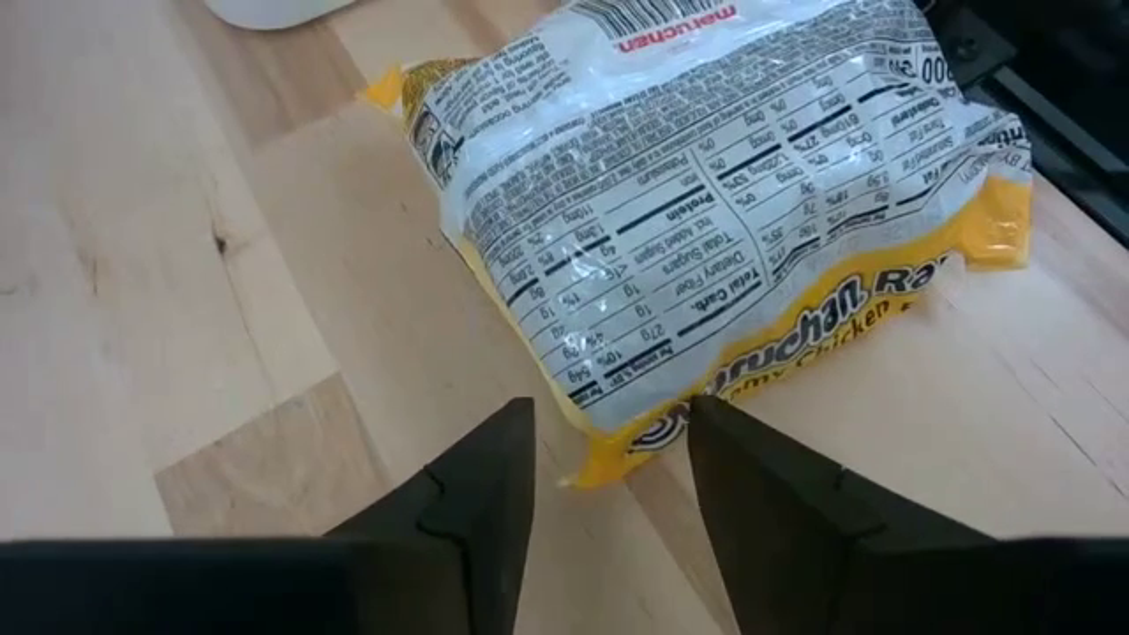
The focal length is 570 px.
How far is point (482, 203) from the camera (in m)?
0.113
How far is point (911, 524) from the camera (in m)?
0.060
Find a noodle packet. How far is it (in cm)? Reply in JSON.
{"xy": [724, 194], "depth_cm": 10.6}
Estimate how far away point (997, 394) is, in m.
0.135
